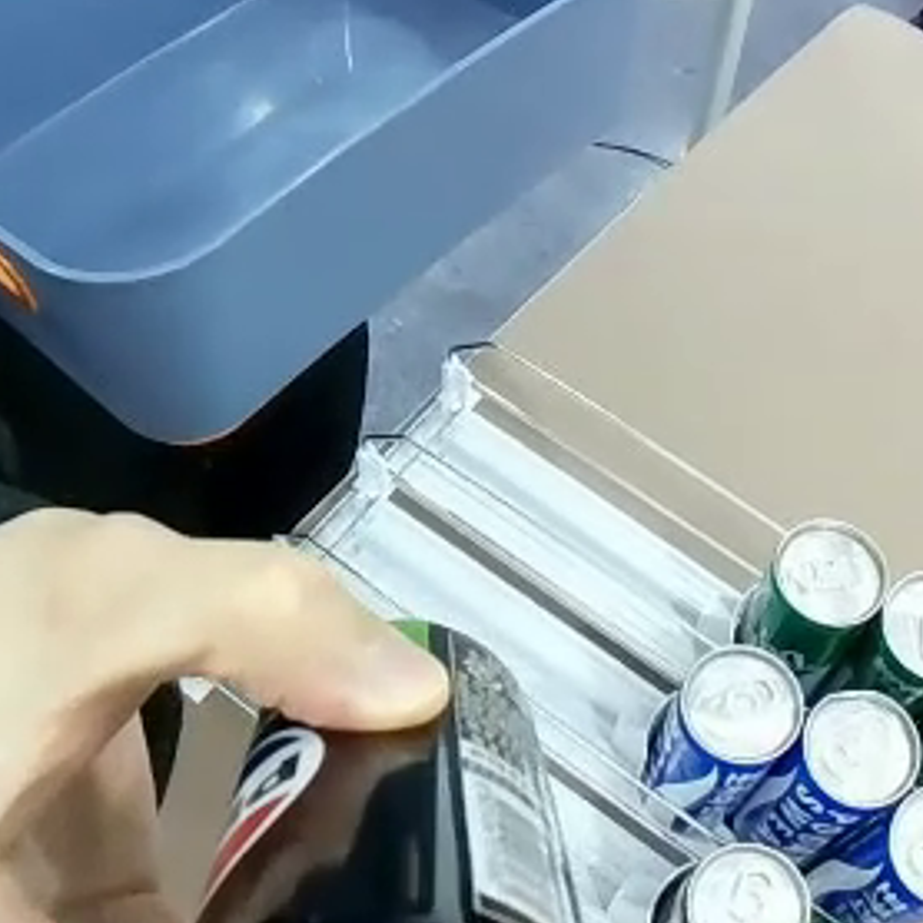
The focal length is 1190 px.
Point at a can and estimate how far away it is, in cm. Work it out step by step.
Pixel: (732, 718)
Edge pixels: (676, 695), (769, 765)
Size in the image = √((769 − 676)² + (765 − 695)²) = 116 px
Actual size ≈ 4.8 cm
Distance = focal length × actual size / size in the image = 1190 × 4.8 / 116 = 49.2 cm
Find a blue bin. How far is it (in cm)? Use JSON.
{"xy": [214, 107], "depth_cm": 47.4}
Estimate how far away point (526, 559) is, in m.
0.655
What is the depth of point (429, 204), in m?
0.390
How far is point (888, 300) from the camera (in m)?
0.737
